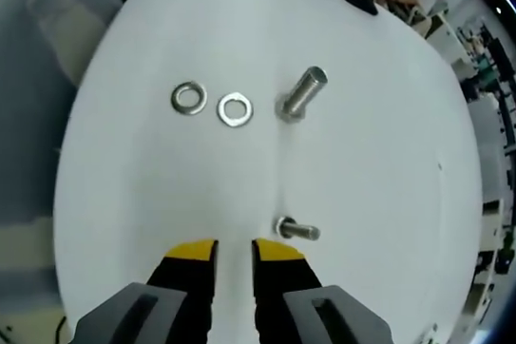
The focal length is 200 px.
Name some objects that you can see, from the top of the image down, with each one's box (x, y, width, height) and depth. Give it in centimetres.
silver metal bolt: [277, 67, 51, 56], 18.0 cm
silver metal washer: [171, 82, 36, 33], 19.2 cm
silver metal washer: [217, 92, 36, 35], 18.7 cm
silver metal bolt: [274, 217, 46, 23], 14.7 cm

